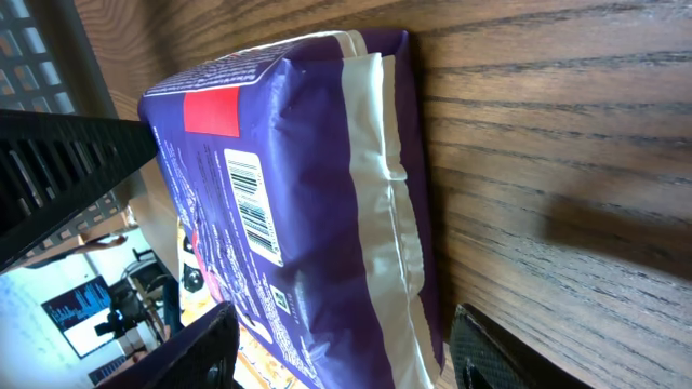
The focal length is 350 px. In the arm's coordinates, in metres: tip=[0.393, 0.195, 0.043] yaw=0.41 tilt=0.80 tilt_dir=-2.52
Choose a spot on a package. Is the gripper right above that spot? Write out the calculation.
Package: pixel (303, 226)
Spot straight below the gripper: (383, 287)
Error right in the image ≈ -0.015 m
Error up in the image ≈ 0.025 m
Image right, in the arm's axes = (cos(yaw), sin(yaw)) = (cos(0.41), sin(0.41)) = (0.917, 0.399)
Image up, in the arm's axes = (-sin(yaw), cos(yaw)) = (-0.399, 0.917)
Move = error right * image right + error up * image up = -0.015 * (0.917, 0.399) + 0.025 * (-0.399, 0.917) = (-0.024, 0.017) m
Target = tip + move = (0.393, 0.195) + (-0.024, 0.017) = (0.369, 0.212) m
Distance to move = sqrt((-0.024)^2 + 0.017^2) = 0.029 m
Lined up (within 0.02 m)? 0.029 >= 0.02, so no
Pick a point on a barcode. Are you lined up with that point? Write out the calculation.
Barcode: pixel (249, 202)
Spot straight below the gripper: (383, 287)
Error right in the image ≈ -0.036 m
Error up in the image ≈ 0.023 m
Image right, in the arm's axes = (cos(yaw), sin(yaw)) = (cos(0.41), sin(0.41)) = (0.917, 0.399)
Image up, in the arm's axes = (-sin(yaw), cos(yaw)) = (-0.399, 0.917)
Move = error right * image right + error up * image up = -0.036 * (0.917, 0.399) + 0.023 * (-0.399, 0.917) = (-0.042, 0.007) m
Target = tip + move = (0.393, 0.195) + (-0.042, 0.007) = (0.351, 0.202) m
Distance to move = sqrt((-0.042)^2 + 0.007^2) = 0.043 m
Lined up (within 0.02 m)? 0.043 >= 0.02, so no
